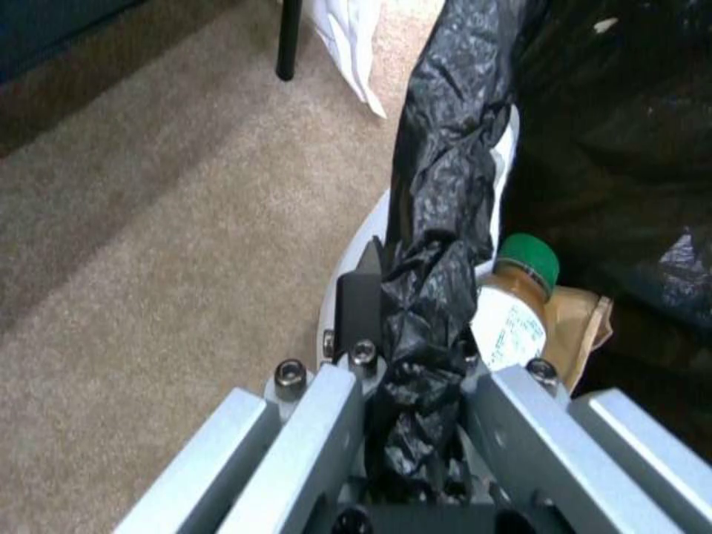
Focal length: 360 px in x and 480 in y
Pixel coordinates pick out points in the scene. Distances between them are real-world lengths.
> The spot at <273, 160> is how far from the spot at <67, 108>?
9.1in
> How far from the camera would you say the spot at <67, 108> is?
16.0in
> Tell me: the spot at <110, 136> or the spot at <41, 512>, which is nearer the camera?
the spot at <41, 512>
